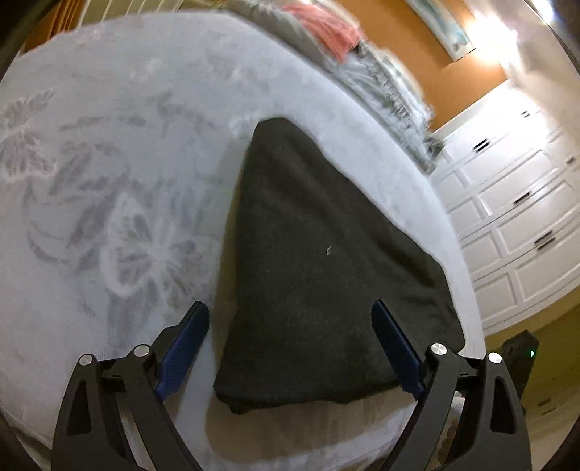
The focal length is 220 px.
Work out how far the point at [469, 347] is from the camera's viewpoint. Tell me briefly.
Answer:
Somewhere near 43.7 cm.
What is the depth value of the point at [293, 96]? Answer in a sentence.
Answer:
It's roughly 34.1 cm from the lens.
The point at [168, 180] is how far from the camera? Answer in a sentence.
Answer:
The depth is 11.9 cm.
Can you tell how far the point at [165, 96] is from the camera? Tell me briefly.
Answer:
14.4 cm, roughly.
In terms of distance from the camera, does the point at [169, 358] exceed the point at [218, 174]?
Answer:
No
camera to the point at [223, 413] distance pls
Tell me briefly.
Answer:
About 8.1 cm from the camera.
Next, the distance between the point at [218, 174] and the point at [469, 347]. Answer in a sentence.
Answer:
I get 72.0 cm.
